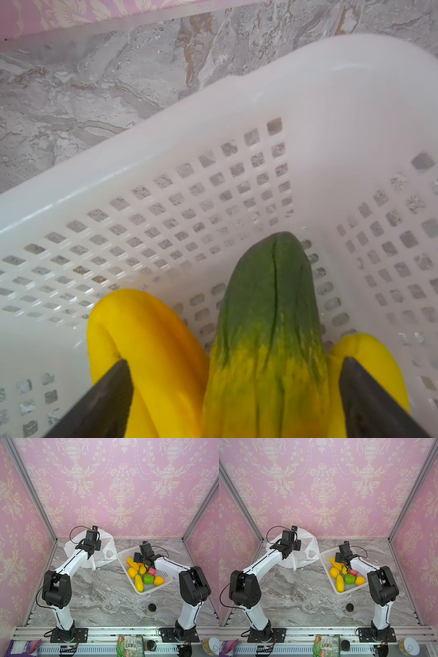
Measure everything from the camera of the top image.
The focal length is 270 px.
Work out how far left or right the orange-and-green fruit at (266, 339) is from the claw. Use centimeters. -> Close to 1.5 cm to the right.
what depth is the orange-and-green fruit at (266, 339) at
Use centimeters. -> The camera is 11.0 cm from the orange-and-green fruit at (266, 339).
